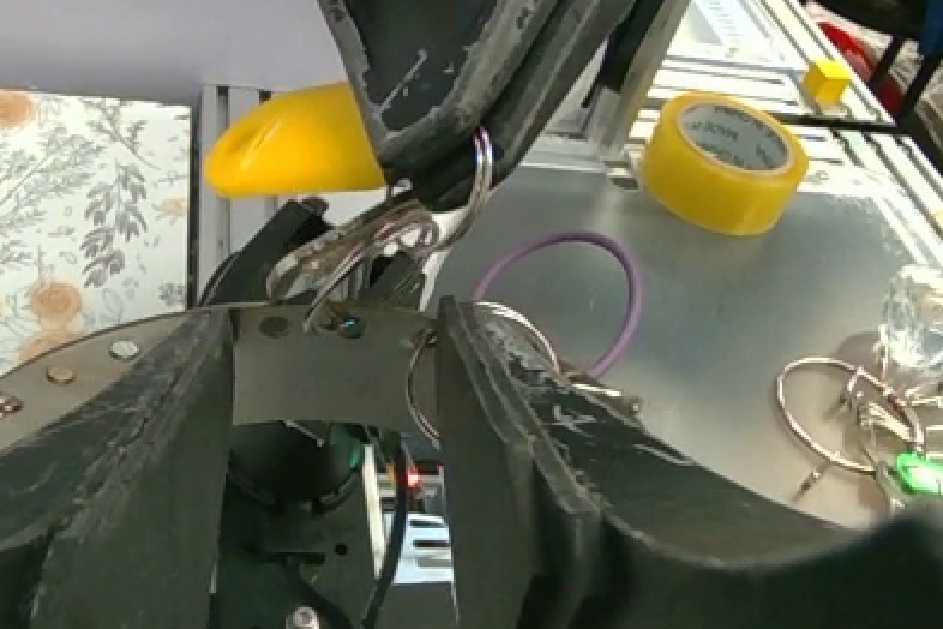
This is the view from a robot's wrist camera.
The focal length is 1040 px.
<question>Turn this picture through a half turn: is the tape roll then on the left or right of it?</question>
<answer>left</answer>
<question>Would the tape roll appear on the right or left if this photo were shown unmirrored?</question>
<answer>right</answer>
